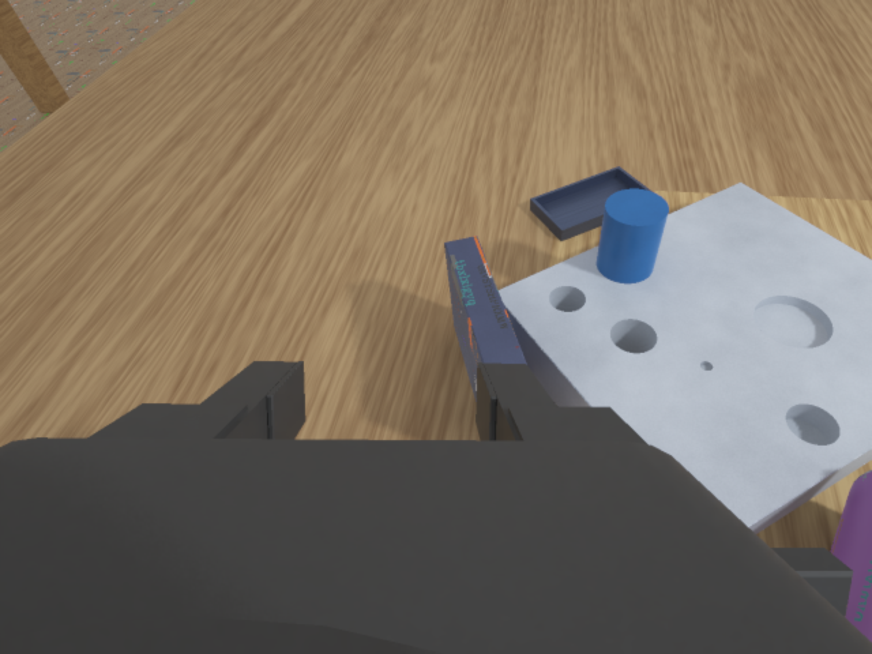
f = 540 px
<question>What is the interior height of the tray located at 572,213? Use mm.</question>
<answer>8 mm</answer>
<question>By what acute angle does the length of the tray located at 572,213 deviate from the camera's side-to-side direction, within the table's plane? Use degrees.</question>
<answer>24 degrees</answer>
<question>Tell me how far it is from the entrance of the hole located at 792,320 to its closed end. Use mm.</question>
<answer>7 mm</answer>
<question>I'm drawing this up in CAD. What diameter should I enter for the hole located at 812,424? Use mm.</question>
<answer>22 mm</answer>
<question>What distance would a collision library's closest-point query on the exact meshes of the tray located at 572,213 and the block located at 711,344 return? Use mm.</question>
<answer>41 mm</answer>
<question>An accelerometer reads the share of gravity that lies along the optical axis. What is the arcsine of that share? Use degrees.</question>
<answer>48 degrees</answer>
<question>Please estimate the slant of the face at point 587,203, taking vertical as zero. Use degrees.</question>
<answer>90 degrees</answer>
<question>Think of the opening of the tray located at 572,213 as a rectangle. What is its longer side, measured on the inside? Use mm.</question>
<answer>75 mm</answer>
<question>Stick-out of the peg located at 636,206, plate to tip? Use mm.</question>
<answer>42 mm</answer>
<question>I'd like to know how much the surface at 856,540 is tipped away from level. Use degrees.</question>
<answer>70 degrees</answer>
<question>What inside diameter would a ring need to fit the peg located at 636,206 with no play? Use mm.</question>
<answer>33 mm</answer>
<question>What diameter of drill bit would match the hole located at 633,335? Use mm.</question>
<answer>24 mm</answer>
